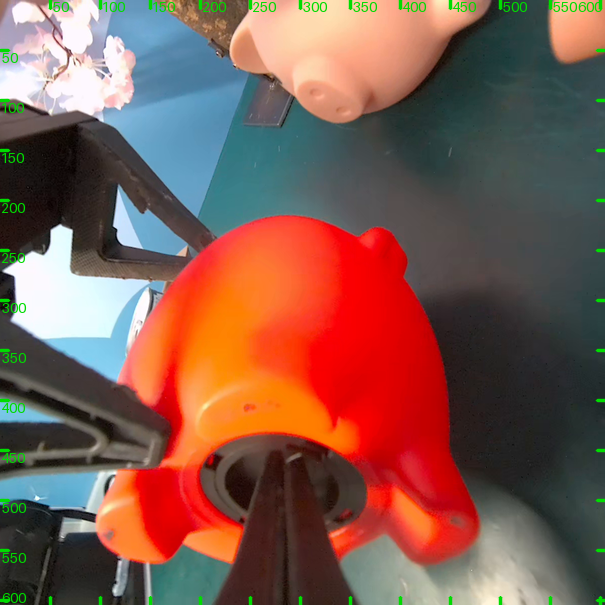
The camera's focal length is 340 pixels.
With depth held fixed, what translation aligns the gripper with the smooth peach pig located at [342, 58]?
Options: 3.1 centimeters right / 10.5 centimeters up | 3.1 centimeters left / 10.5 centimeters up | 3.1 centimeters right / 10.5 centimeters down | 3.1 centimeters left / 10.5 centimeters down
3.1 centimeters right / 10.5 centimeters up
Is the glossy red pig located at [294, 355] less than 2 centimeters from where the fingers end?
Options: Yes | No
No
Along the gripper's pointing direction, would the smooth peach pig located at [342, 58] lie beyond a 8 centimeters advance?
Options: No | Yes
Yes
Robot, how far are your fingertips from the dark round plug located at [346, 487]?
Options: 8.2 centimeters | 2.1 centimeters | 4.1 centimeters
2.1 centimeters
